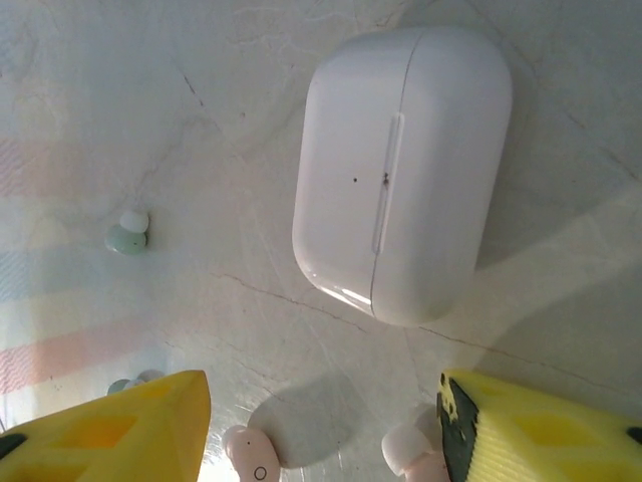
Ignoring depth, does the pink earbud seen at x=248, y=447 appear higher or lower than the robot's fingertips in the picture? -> lower
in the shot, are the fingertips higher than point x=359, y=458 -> yes
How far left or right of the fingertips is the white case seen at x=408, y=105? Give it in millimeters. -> 15 right
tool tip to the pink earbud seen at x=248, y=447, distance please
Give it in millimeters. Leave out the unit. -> 60
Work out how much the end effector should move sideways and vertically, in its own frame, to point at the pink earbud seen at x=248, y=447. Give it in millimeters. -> 25 left, then 50 down
